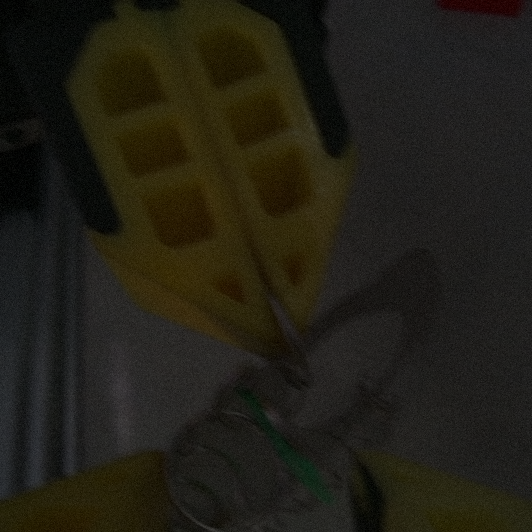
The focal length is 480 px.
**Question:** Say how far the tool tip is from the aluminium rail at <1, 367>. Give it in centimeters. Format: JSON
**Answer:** {"answer_cm": 25.8}

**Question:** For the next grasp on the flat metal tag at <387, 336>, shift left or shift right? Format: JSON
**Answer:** {"answer": "right"}

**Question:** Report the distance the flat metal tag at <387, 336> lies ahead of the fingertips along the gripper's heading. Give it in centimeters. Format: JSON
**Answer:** {"answer_cm": 17.0}

